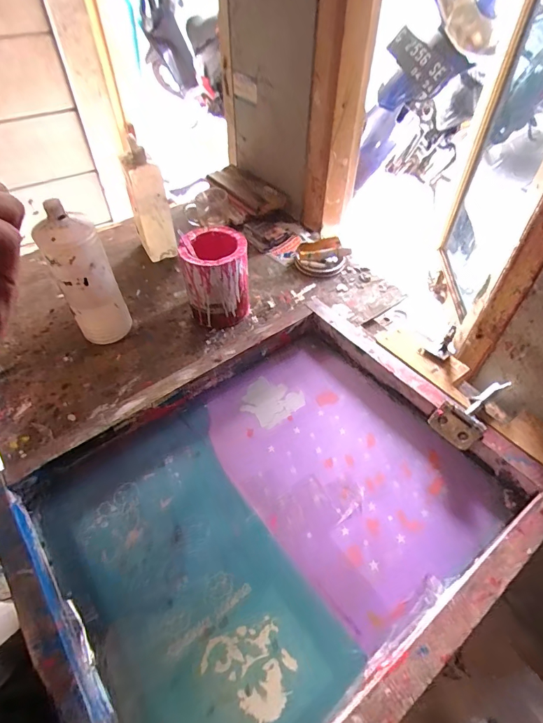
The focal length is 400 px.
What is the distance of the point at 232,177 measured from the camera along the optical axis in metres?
0.964

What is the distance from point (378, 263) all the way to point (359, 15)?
0.751 m

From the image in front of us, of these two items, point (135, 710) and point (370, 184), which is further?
point (370, 184)

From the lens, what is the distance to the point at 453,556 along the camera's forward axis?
0.460 m

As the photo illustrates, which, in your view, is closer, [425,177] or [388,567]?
[388,567]

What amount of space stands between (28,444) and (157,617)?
0.295 m

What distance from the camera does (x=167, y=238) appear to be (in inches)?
30.99

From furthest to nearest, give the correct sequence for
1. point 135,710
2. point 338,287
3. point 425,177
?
point 425,177, point 338,287, point 135,710

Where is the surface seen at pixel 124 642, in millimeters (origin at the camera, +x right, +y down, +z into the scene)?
(-152, 291, 411)

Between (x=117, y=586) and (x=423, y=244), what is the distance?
1663 millimetres

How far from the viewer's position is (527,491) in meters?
0.484

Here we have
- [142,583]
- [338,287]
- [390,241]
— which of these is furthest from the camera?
[390,241]

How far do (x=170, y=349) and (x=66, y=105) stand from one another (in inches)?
38.75

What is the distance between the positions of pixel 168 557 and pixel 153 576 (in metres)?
0.024

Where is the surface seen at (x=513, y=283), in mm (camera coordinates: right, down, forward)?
(369, -119, 607)

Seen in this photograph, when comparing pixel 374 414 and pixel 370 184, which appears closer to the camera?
pixel 374 414

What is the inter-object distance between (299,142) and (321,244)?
0.471 m

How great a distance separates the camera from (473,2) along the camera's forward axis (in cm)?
121.6

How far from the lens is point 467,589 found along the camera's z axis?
40.6cm

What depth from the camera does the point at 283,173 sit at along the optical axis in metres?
1.175

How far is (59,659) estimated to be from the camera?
1.211 feet

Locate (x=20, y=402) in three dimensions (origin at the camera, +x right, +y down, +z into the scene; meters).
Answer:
(-0.374, 0.061, 0.593)

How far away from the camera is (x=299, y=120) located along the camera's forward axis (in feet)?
3.397
